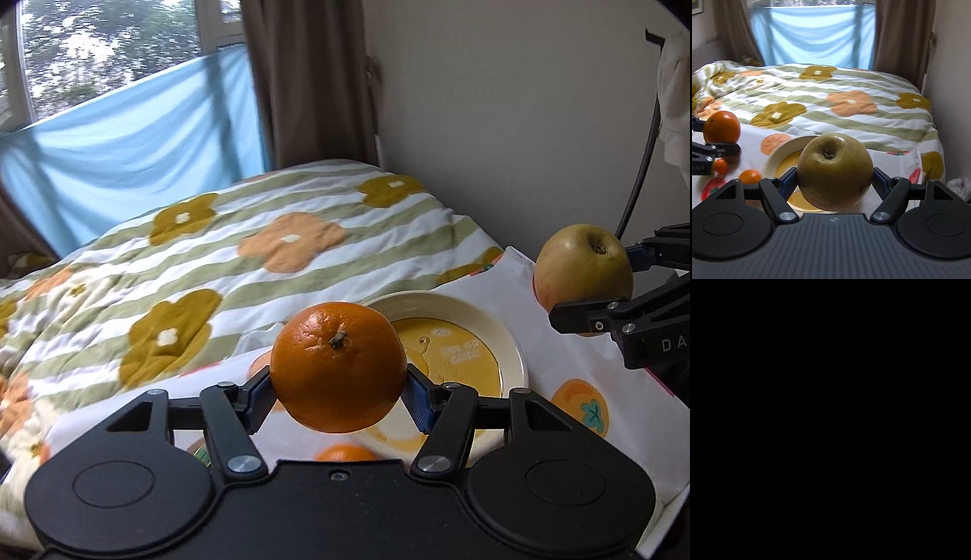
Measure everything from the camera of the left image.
<question>Compared with the spot at x=420, y=201, is the fruit-print cloth @ x=575, y=366 farther from the camera?</question>
<answer>no</answer>
<question>Estimate the distance between the camera and the spot at x=143, y=65. Measure in inches.</question>
<answer>The spot at x=143, y=65 sits about 35.4 inches away.</answer>
<question>does the orange @ x=338, y=366 sit further than 2 inches away from the lens</question>
<answer>yes</answer>
<question>Depth check: is the spot at x=604, y=368 in front of the spot at x=270, y=248 from the camera's point of view?</question>
<answer>yes</answer>
<question>How far apart are the fruit-print cloth @ x=575, y=366 and the spot at x=221, y=399 in real space, point to point in inches?</question>
<answer>They're about 14.6 inches apart.</answer>
<question>How far from the orange @ x=338, y=366 is the spot at x=604, y=368 in inches?</question>
<answer>Close to 13.1 inches.</answer>
